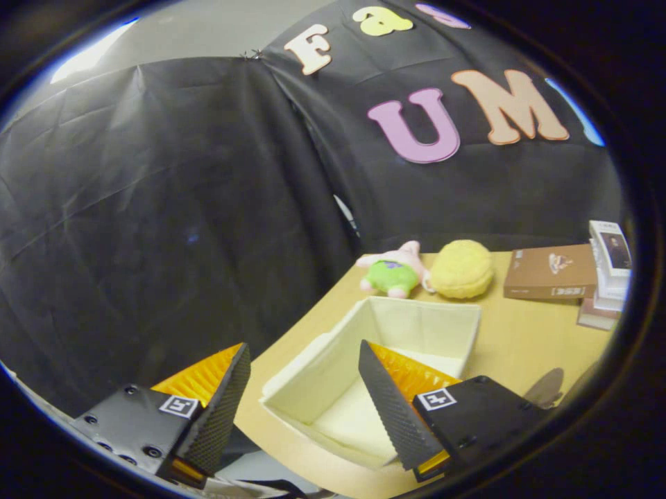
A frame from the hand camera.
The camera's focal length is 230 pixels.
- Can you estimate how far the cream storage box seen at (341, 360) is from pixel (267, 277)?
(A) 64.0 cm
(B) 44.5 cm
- B
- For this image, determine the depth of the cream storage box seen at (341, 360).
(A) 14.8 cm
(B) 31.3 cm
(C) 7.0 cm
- B
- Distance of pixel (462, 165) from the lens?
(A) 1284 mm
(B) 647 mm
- B
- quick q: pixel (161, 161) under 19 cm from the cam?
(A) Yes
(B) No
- B
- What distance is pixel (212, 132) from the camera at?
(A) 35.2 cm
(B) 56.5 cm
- B
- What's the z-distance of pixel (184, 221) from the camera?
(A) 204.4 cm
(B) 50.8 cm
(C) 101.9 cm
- B
